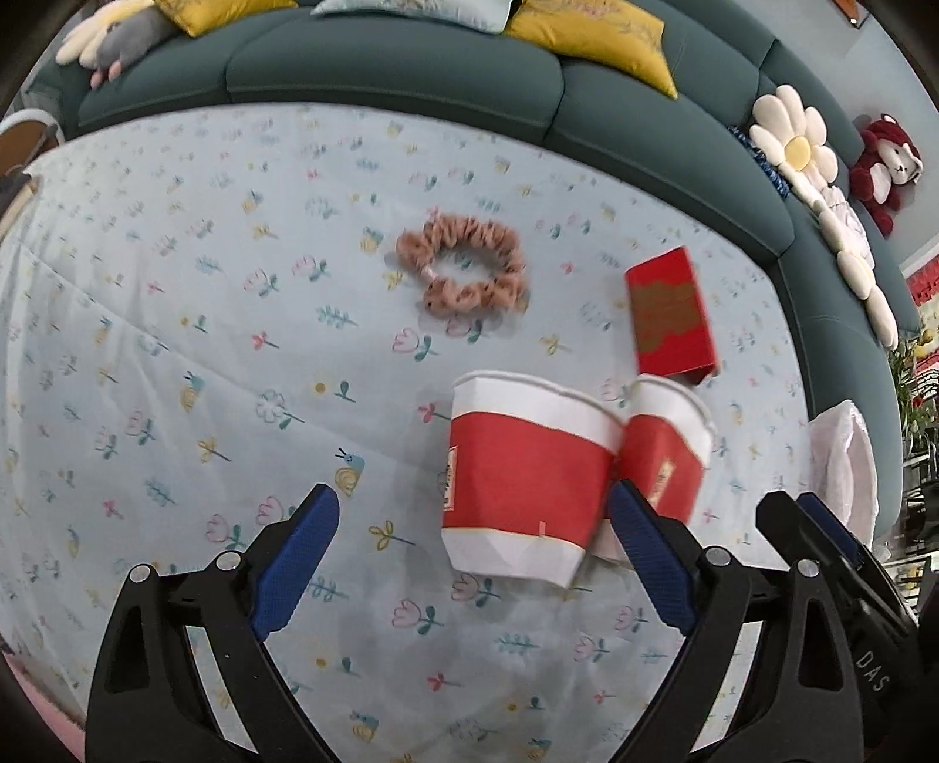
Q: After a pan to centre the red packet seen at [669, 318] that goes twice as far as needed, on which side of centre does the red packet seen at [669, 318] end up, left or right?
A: left
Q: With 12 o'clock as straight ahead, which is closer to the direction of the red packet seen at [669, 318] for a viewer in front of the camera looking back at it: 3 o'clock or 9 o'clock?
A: 9 o'clock
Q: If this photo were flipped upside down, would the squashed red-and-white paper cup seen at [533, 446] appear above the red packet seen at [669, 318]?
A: yes
